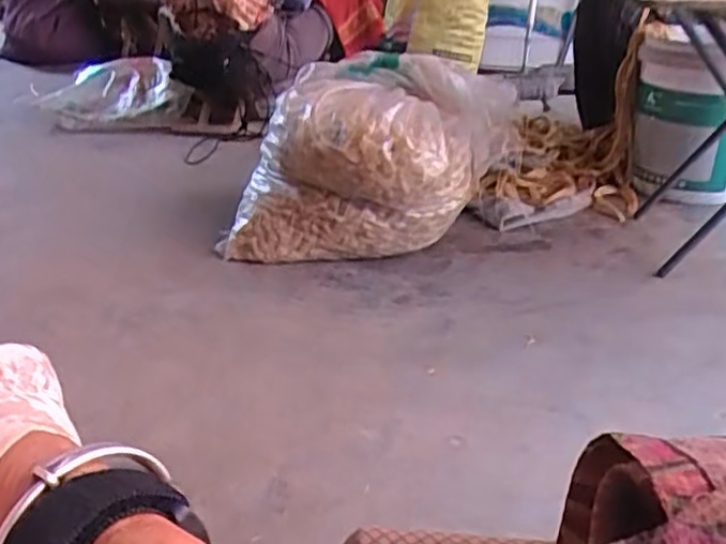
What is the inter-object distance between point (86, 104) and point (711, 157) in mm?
2004

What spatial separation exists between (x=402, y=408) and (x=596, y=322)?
445 millimetres

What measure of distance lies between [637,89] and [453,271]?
70.8 centimetres

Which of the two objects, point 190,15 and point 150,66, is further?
point 150,66

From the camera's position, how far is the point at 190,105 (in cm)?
244.4

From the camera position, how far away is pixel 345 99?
1424 mm

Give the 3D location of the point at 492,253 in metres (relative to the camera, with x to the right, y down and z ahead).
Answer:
(0.263, -0.038, 1.485)

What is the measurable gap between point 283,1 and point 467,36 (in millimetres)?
623

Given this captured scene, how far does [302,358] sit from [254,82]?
1.351m

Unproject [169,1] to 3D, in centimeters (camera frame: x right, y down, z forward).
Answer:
(-57.2, -80.0, 215.2)

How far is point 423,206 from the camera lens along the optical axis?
4.575ft

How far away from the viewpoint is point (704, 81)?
5.214ft

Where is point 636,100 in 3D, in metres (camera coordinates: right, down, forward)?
(0.663, -0.416, 1.762)

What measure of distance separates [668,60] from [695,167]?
259 mm

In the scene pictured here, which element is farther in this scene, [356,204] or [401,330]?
[356,204]

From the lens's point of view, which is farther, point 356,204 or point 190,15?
point 190,15

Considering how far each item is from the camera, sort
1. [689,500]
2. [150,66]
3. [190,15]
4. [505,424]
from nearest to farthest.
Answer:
[689,500] → [505,424] → [190,15] → [150,66]

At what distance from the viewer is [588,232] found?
158.9 cm

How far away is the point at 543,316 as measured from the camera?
1261 millimetres

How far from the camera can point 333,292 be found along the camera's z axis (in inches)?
53.24

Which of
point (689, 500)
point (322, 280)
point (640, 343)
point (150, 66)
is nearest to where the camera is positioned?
point (689, 500)

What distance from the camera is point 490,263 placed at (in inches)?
55.47

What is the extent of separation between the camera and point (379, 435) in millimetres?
996
